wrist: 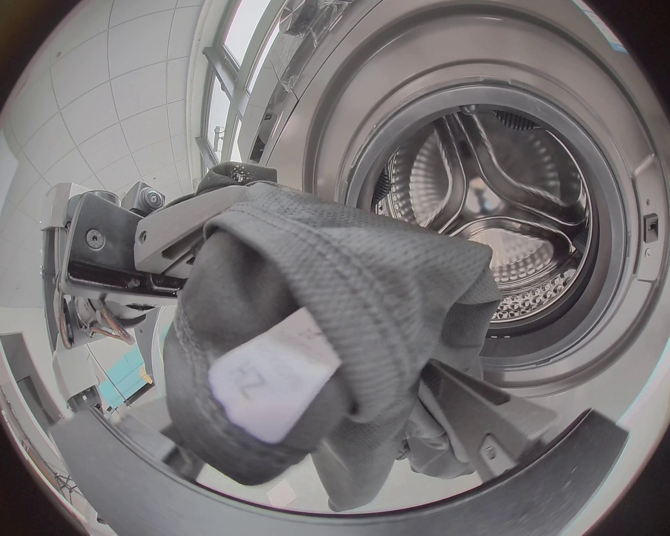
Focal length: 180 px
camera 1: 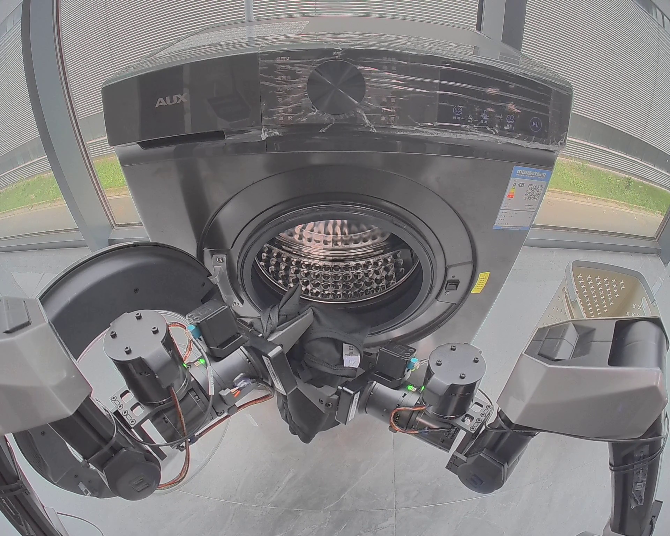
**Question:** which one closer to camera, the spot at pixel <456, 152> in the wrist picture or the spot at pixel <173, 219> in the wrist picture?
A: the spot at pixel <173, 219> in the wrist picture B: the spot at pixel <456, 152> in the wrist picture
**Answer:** A

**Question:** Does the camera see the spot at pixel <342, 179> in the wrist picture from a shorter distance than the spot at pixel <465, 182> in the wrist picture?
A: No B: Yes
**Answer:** B

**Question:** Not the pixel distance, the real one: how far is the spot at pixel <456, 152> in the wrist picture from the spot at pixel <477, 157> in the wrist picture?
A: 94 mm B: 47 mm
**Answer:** B

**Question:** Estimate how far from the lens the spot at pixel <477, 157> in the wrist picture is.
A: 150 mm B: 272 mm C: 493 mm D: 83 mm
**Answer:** B

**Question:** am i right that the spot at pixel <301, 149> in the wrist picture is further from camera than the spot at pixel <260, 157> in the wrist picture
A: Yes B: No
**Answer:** B

